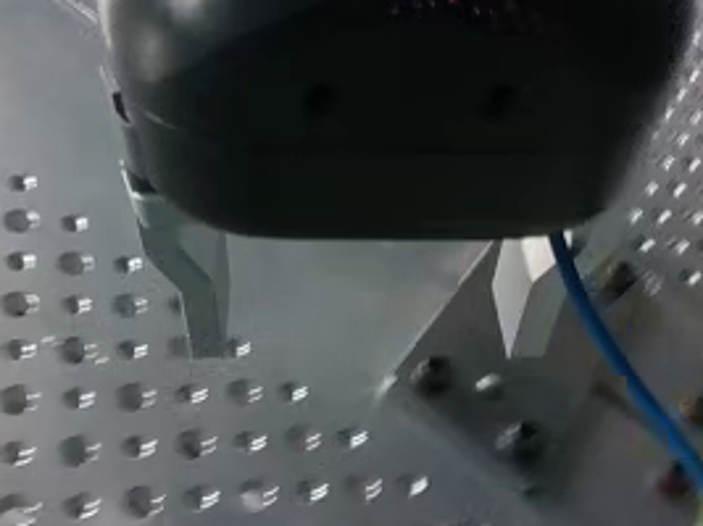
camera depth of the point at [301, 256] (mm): 247
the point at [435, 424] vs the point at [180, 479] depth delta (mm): 30
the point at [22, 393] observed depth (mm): 194
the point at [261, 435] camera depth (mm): 207
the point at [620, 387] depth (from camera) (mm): 252
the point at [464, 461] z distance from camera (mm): 219
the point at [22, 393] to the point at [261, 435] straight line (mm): 61
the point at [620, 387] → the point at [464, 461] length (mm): 63
